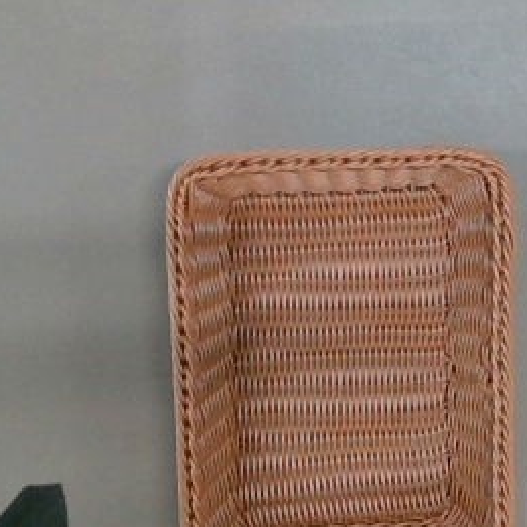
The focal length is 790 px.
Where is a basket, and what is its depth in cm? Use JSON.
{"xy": [183, 369], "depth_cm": 57.0}
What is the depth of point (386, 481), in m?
0.639
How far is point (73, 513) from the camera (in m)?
0.635
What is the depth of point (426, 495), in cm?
64.1
